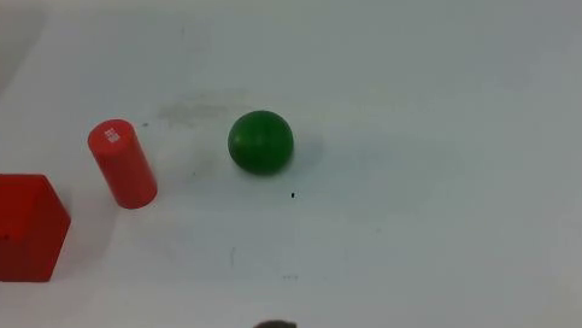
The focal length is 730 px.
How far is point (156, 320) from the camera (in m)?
0.44
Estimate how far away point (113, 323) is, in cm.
43.7
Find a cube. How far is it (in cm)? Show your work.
Position in the image: (5, 227)
Opposite edges: (7, 174), (7, 281)
Apparent size = 281 − 174 = 107 px
Real size ≈ 6.6 cm
Depth = focal length × real size ÷ apparent size = 730 × 6.6 ÷ 107 = 45.0 cm
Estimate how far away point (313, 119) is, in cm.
53.8
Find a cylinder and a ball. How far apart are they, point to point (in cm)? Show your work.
Cylinder: pixel (123, 164), depth ≈ 45.9 cm
Ball: pixel (260, 142), depth ≈ 48.2 cm
Gap across the image ≈ 8.4 cm
Depth gap = 48.2 − 45.9 = 2.3 cm
Total distance = √(gap across the image² + depth gap²) = √(8.4² + 2.3²) = 8.7 cm
